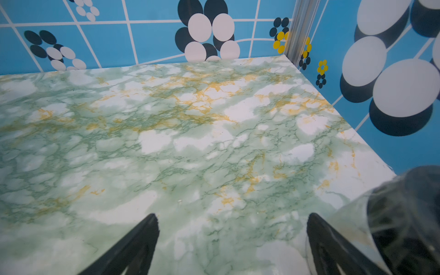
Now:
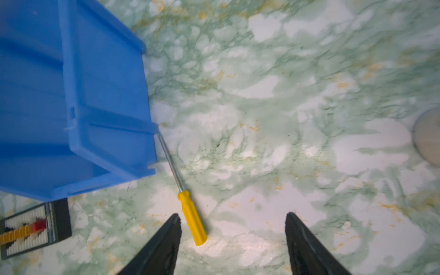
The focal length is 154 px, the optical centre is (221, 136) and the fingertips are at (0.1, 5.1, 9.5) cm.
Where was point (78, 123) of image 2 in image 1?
out of view
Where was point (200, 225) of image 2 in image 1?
out of view
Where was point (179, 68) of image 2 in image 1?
[22, 182]
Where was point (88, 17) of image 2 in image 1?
out of view
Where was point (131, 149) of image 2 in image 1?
out of view
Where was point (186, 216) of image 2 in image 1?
out of view
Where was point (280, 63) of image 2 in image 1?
[164, 176]
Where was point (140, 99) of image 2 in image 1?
out of view
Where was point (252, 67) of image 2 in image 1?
[129, 181]
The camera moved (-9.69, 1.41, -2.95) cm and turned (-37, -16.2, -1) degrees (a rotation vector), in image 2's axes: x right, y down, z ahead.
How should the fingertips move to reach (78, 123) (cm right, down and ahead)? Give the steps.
Same point in image 1: out of view, so can't triangulate
Depth by eye ≈ 13.8 cm
Right of the camera = (x − centre x) × depth / focal length = (78 − 221) × 13.8 / 154 = -12.8 cm
Down from the camera = (y − centre y) × depth / focal length = (123 − 136) × 13.8 / 154 = -1.2 cm
From the fingertips = (right, down, depth) − fingertips = (-12.8, -1.2, 13.8) − (0.1, 5.1, 9.5) = (-12.9, -6.3, 4.3) cm
Is that point where the fingertips would close? no
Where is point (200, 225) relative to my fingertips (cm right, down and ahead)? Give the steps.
Same point in image 1: out of view, so can't triangulate
Depth by eye ≈ 21.0 cm
Right of the camera ≈ -2.9 cm
Down from the camera ≈ 11.4 cm
From the fingertips = (right, down, depth) − fingertips = (-2.9, 11.4, 21.0) − (0.1, 5.1, 9.5) = (-3.0, 6.3, 11.5) cm
Is that point where the fingertips would close? no
